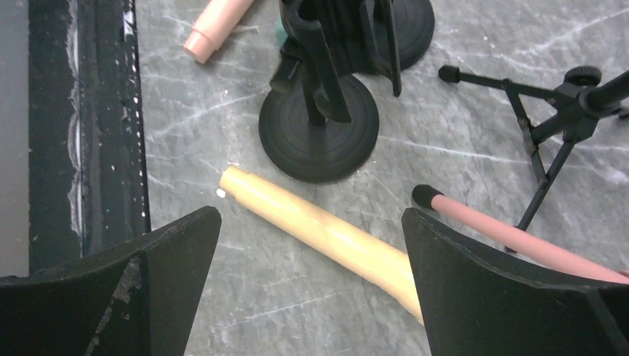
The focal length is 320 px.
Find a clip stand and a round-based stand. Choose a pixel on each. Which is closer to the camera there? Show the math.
Clip stand: at (586, 103), depth ≈ 21.5 cm
Round-based stand: at (317, 152), depth ≈ 29.4 cm
Compare the depths: 21.5 < 29.4
Closer: clip stand
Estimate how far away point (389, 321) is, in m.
0.28
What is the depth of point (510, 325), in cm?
6.6
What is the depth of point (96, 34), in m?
0.35
